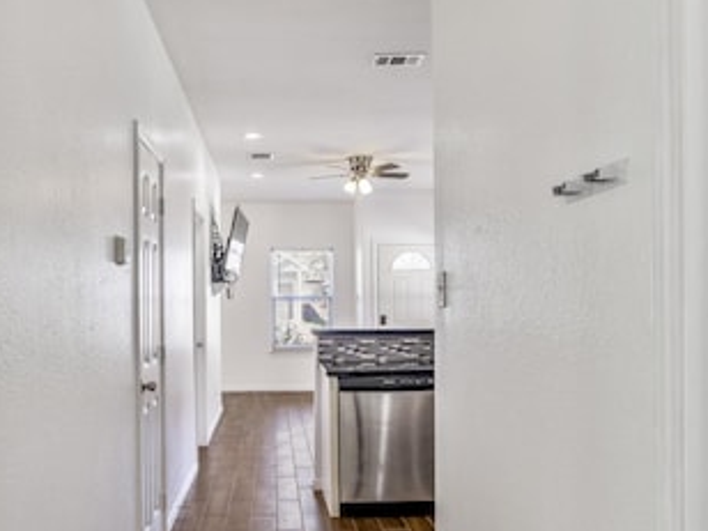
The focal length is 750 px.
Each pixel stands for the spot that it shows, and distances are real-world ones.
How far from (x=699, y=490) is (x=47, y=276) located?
1.54 metres

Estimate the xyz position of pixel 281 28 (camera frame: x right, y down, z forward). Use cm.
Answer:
(-38, -122, 388)

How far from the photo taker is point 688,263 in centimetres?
113

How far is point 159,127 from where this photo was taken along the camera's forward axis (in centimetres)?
387

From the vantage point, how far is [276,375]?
33.2 ft

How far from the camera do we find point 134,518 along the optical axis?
2974mm

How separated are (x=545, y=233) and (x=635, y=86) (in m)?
0.47

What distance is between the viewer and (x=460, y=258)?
7.87 feet

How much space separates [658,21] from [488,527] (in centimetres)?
140

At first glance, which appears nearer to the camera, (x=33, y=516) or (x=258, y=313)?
(x=33, y=516)

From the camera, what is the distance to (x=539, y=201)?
1.72 metres

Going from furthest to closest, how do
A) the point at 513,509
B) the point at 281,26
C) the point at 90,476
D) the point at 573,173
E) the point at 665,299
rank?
the point at 281,26, the point at 90,476, the point at 513,509, the point at 573,173, the point at 665,299

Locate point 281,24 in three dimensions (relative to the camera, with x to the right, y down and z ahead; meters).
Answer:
(-0.38, -1.22, 3.81)

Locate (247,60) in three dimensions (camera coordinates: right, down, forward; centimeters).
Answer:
(-65, -121, 444)

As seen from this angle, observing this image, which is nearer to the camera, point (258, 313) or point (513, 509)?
point (513, 509)

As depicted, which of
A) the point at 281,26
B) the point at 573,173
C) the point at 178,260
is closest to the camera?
the point at 573,173

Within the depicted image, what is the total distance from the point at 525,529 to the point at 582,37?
3.58ft

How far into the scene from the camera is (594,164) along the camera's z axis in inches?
56.1

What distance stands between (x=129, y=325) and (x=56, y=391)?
1.03 metres

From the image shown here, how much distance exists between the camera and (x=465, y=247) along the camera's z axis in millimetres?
2344

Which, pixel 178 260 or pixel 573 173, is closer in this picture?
pixel 573 173

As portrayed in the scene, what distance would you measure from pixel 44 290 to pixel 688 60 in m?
1.51

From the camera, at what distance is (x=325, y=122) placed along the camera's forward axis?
235 inches
